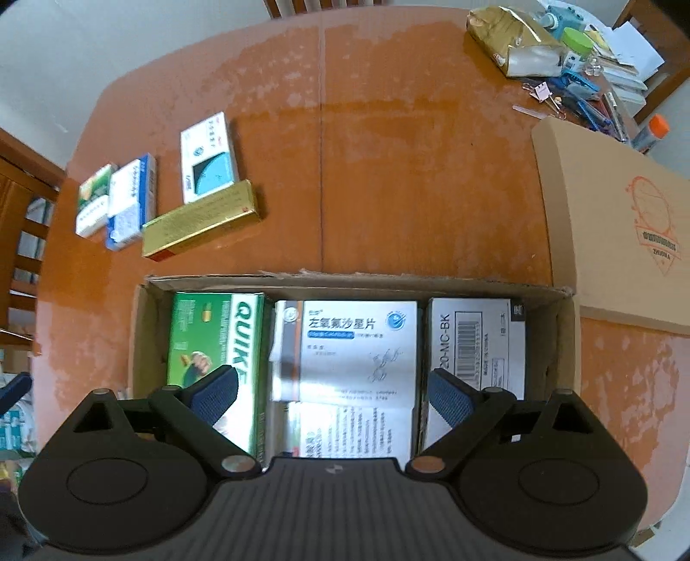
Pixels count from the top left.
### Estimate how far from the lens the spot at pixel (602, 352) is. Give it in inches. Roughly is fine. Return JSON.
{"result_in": 9}

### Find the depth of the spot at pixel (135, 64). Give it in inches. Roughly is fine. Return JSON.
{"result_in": 16}

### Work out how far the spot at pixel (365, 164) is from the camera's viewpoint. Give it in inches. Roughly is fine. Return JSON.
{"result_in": 12}

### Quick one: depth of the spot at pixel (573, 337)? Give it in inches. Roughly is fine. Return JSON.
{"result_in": 6}

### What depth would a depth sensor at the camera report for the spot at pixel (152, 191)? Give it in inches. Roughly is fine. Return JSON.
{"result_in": 13}

